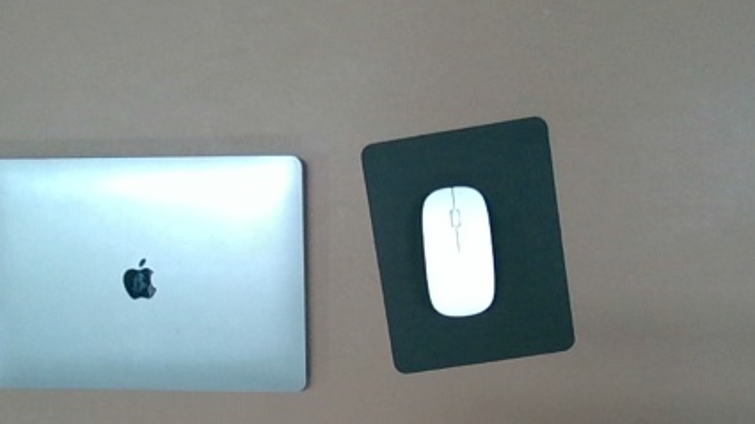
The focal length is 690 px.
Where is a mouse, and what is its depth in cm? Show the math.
Pixel: (457, 217)
Edge pixels: (451, 186), (465, 317)
Size in the image = sqrt((465 - 451)^2 + (317 - 186)^2) = 132 px
Real size ≈ 11.5 cm
Depth = focal length * real size / size in the image = 690 * 11.5 / 132 = 60.1 cm
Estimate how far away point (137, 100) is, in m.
0.613
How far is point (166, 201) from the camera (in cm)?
61.6
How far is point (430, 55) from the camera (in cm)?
59.5
